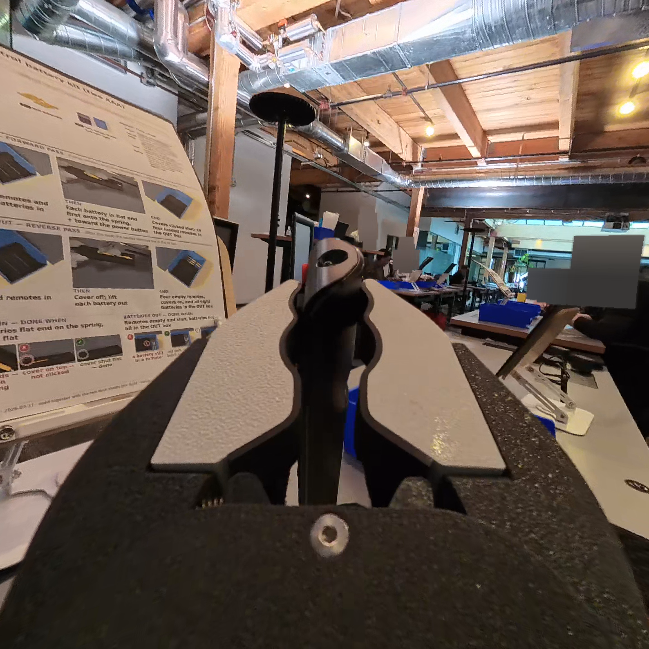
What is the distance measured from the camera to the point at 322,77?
9.178 ft

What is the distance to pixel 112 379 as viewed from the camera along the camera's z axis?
360 mm

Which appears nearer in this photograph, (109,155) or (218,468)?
(218,468)

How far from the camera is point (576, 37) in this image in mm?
1912

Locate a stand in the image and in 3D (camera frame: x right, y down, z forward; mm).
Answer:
[2, 520], at (-333, 202, 364)

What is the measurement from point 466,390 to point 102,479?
78 mm

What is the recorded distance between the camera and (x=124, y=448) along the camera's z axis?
0.07 metres

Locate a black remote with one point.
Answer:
[325,359]

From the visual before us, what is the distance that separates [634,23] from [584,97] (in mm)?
2858

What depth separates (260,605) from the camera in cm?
4.5

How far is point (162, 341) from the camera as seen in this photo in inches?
16.13

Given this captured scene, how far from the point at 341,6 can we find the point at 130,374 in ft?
13.25

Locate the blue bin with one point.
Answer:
[350,422]

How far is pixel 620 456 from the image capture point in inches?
28.80

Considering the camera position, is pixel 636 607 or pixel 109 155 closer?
pixel 636 607

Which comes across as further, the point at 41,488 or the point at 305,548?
the point at 41,488

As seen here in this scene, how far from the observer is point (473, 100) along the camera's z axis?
436.1cm

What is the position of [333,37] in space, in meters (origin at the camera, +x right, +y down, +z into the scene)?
(0.074, -2.304, 2.506)

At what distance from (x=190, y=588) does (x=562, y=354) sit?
6.111 feet

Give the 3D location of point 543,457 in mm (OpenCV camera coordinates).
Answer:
(44, 26, 66)
